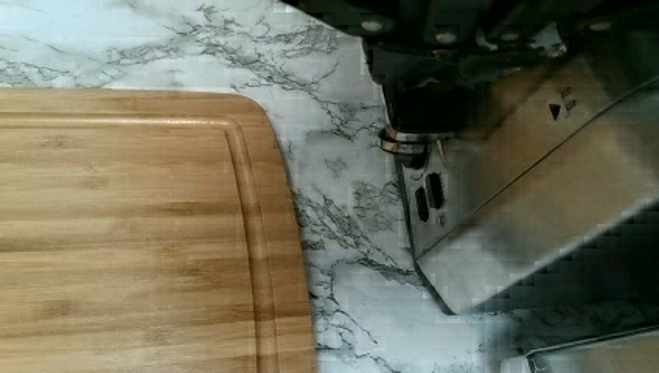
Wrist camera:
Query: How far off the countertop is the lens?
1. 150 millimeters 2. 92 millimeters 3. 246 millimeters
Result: 3
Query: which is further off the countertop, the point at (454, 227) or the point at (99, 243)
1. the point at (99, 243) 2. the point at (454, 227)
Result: 2
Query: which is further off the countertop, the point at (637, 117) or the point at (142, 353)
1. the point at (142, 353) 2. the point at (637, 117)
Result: 2
